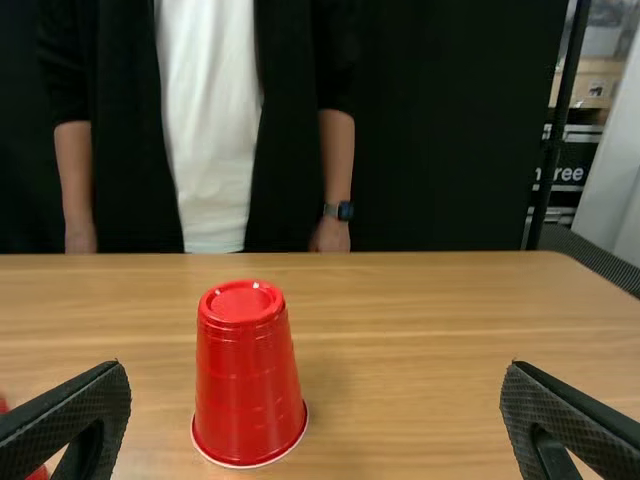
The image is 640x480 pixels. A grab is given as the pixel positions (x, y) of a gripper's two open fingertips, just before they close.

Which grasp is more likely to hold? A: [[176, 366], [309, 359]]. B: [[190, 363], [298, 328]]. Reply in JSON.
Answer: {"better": "B", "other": "slips"}

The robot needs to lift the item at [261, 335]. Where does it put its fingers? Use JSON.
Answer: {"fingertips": [[181, 350], [305, 336]]}

